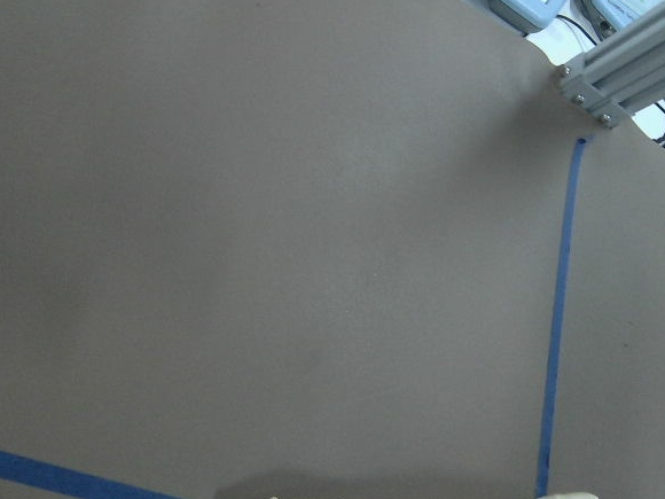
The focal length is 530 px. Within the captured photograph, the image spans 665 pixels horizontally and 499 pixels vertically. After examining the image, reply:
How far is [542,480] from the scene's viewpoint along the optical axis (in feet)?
1.105

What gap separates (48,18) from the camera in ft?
0.898

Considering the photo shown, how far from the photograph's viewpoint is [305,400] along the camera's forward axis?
0.280 metres

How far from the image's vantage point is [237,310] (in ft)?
0.911

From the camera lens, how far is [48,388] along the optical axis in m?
0.229

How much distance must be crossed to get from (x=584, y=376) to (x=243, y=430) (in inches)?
9.96

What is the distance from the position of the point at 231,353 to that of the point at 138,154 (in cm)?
11.4

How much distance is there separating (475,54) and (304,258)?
0.770ft

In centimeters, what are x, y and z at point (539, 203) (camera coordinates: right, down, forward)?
(15.8, -3.5, 40.9)

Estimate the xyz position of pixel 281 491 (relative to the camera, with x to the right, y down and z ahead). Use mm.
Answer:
(-25, 120, 262)

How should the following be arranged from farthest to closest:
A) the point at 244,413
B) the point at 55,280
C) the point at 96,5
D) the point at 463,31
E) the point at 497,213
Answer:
1. the point at 463,31
2. the point at 497,213
3. the point at 96,5
4. the point at 244,413
5. the point at 55,280

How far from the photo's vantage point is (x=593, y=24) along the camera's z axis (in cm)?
69.3

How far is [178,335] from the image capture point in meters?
0.260

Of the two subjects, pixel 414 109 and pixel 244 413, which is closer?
pixel 244 413

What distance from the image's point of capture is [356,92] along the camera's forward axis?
0.355 meters

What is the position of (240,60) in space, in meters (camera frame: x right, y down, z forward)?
(-0.055, -0.113, 0.320)

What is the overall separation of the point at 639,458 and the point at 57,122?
0.433 meters

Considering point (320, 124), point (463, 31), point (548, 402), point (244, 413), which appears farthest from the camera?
point (463, 31)

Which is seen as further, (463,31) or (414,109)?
(463,31)

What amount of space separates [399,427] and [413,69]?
0.246m

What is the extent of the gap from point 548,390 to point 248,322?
0.215 m

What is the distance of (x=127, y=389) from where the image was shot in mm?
243

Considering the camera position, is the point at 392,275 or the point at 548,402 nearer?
the point at 392,275
